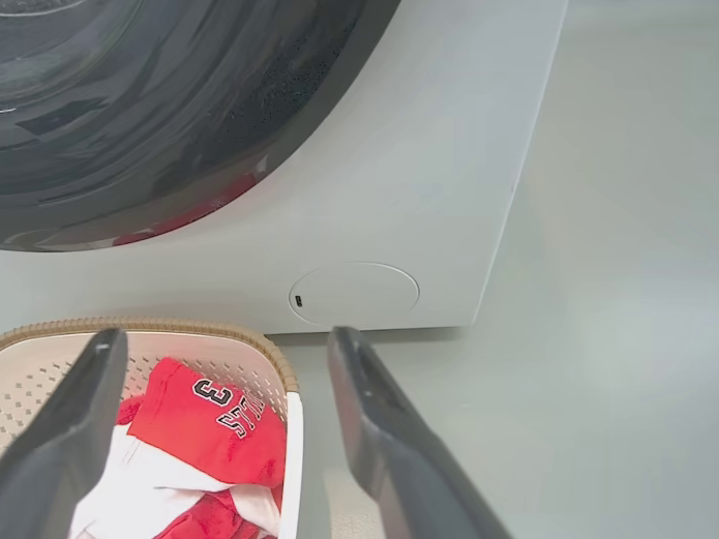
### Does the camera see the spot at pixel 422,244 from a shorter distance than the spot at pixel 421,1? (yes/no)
no

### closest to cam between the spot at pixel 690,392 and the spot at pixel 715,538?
the spot at pixel 715,538

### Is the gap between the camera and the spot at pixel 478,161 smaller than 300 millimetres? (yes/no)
no

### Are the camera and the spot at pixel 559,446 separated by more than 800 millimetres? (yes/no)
no

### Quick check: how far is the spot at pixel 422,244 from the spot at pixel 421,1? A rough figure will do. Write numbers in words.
one hundred seventy-six millimetres

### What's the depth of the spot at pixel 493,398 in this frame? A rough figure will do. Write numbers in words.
four hundred eighty-six millimetres

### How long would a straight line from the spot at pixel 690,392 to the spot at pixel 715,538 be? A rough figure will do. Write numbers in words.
one hundred twenty-two millimetres

